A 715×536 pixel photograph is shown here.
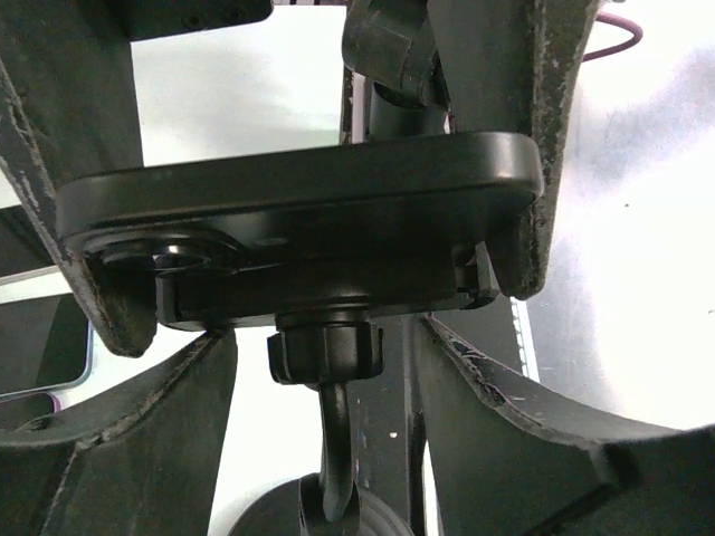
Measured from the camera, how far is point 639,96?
47.9cm

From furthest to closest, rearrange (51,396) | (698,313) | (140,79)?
(140,79), (698,313), (51,396)

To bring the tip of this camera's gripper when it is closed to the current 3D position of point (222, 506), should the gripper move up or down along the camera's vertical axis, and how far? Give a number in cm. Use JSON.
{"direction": "down", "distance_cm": 12.3}

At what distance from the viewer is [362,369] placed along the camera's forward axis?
105mm

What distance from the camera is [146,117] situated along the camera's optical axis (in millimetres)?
447

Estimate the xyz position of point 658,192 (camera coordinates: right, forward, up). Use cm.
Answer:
(25.1, 41.5, 6.3)

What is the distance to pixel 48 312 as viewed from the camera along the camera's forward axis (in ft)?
1.08

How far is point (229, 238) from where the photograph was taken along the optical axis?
0.232 ft

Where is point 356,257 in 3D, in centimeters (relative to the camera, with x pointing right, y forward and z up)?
(0.0, 9.3, 0.2)

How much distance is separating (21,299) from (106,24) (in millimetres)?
309

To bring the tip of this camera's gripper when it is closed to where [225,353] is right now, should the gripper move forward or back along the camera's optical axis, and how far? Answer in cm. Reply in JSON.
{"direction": "back", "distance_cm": 2.2}

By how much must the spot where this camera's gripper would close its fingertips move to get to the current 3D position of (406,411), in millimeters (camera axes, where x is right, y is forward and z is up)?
(43, 160, -74)

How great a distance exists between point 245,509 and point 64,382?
147 mm

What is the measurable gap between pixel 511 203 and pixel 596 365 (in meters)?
0.31

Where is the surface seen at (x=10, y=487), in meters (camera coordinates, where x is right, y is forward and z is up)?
(-0.036, 0.047, -0.023)

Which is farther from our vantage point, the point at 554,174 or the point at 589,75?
the point at 589,75

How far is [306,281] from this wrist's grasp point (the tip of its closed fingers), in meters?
0.06

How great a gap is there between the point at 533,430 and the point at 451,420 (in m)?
0.04

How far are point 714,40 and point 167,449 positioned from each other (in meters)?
0.67

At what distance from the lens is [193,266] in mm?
83

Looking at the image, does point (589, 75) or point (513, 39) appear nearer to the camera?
point (513, 39)

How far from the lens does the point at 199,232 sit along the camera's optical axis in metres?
0.07

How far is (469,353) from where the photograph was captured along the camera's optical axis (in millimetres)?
111

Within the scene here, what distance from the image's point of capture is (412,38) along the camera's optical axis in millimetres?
301

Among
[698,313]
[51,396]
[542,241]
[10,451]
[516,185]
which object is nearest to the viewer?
[10,451]

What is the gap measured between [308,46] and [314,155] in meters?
0.51
